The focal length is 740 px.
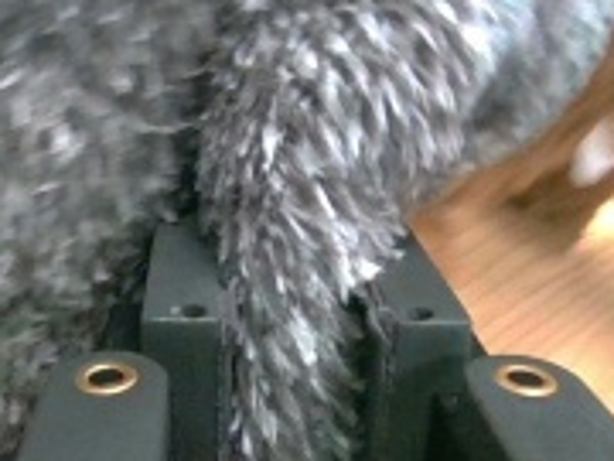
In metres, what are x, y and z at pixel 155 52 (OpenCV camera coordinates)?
(-0.021, -0.024, 0.100)

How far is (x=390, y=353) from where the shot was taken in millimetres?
84

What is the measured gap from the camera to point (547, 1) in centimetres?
11.0

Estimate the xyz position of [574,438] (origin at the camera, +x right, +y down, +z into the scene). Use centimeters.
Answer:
(2.4, 1.9, 6.9)

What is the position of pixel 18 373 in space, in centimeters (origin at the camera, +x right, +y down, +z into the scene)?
(-4.1, 2.0, 10.0)

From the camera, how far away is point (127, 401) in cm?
7.1

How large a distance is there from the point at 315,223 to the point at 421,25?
0.030 m

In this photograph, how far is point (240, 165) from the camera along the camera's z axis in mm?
95

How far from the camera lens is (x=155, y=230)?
0.105 meters

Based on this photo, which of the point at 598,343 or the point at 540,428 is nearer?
the point at 540,428

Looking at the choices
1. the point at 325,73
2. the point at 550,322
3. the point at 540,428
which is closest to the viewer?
the point at 540,428

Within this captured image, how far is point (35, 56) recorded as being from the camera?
3.75 inches

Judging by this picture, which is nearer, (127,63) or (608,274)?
(127,63)

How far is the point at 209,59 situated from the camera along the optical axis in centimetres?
10.2

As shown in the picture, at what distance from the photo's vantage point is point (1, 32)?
0.093m

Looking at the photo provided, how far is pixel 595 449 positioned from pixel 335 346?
0.107 feet

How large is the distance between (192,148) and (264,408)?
3.8 cm

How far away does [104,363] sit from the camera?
3.03 inches

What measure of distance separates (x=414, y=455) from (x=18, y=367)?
55mm

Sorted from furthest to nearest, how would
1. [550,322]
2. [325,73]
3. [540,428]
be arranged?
[550,322] → [325,73] → [540,428]

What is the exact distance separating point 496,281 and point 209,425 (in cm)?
22.1

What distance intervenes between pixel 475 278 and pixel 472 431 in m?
0.214

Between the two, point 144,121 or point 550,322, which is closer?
point 144,121
